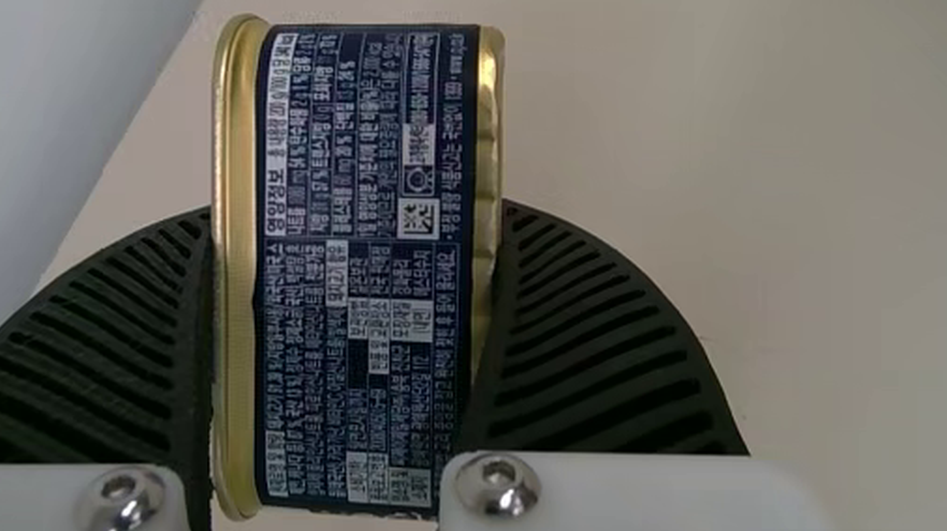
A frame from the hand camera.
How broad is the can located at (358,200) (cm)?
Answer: About 4.4cm.
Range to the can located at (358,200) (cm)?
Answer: About 11.5cm.
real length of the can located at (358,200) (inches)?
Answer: About 3.1in.
